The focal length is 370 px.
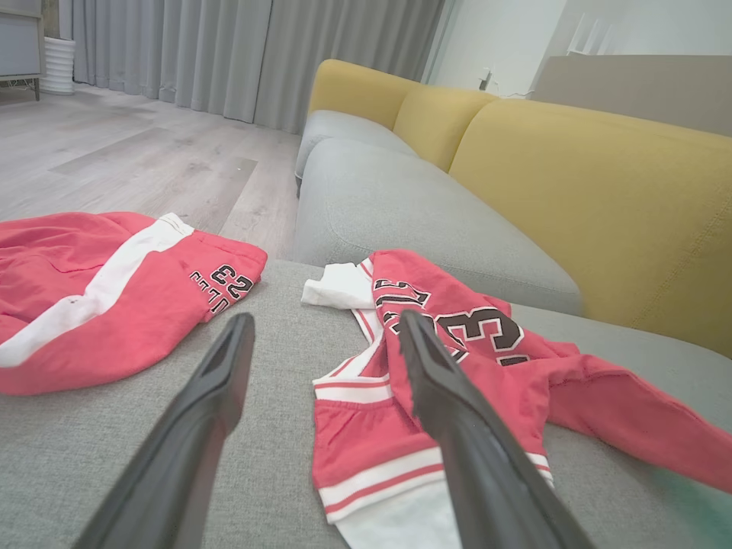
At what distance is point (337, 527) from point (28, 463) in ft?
0.539

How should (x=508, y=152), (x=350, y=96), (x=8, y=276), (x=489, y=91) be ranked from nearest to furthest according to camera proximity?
(x=8, y=276), (x=508, y=152), (x=489, y=91), (x=350, y=96)

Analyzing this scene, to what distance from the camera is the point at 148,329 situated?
0.254 metres

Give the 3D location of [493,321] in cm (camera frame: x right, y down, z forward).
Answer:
(11.6, 4.3, 35.3)

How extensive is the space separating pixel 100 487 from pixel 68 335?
9.6 cm

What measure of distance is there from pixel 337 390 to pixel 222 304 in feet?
0.427

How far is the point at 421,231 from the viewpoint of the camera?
2.468 ft

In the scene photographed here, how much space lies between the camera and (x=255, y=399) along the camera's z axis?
24.2 centimetres

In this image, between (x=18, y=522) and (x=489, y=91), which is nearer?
(x=18, y=522)

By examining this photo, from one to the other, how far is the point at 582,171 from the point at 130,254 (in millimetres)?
1001

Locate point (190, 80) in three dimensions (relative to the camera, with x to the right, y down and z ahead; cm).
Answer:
(-160.2, -178.3, 328.0)

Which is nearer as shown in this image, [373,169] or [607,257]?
[607,257]

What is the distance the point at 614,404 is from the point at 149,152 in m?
2.209

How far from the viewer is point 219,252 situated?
362 millimetres

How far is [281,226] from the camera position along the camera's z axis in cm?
152.7

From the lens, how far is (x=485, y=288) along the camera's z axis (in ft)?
2.364

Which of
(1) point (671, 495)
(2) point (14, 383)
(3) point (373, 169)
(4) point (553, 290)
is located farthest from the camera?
(3) point (373, 169)

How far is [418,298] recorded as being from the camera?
0.380 meters

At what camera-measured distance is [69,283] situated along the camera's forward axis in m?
0.267

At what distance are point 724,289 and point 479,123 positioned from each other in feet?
3.454

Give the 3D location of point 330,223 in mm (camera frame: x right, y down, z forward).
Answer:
(-71, -101, 733)

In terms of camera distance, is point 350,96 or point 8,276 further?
point 350,96

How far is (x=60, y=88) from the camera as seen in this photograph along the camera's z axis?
8.205 ft
